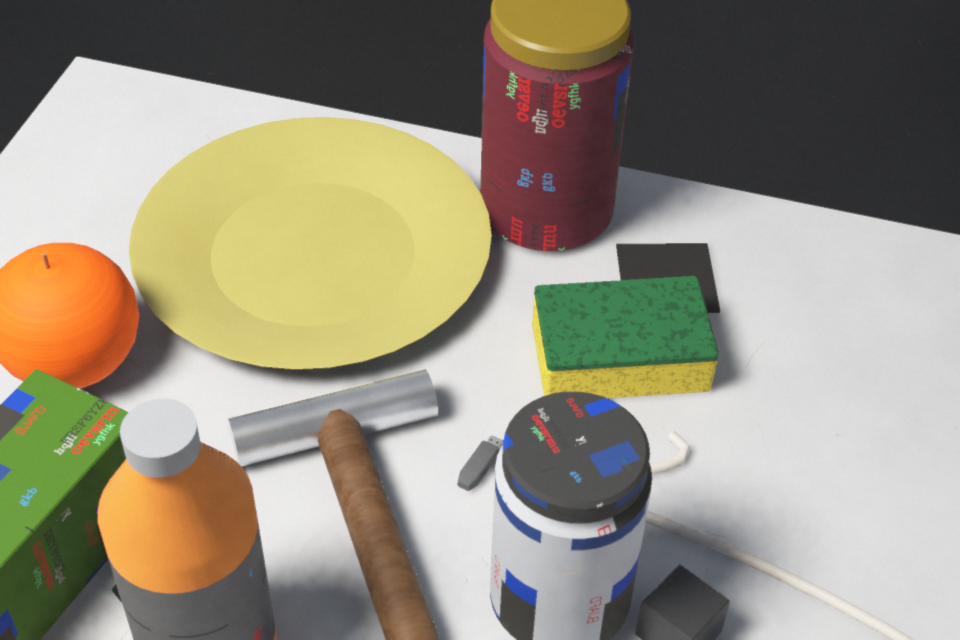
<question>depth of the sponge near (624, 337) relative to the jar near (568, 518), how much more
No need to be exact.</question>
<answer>Depth difference is 182 mm.</answer>
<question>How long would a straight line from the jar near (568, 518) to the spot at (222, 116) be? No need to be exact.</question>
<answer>The distance is about 467 mm.</answer>
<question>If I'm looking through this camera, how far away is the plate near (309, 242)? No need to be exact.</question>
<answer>890 mm, roughly.</answer>
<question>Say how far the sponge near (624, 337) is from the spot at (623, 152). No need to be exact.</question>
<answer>I get 1424 mm.</answer>
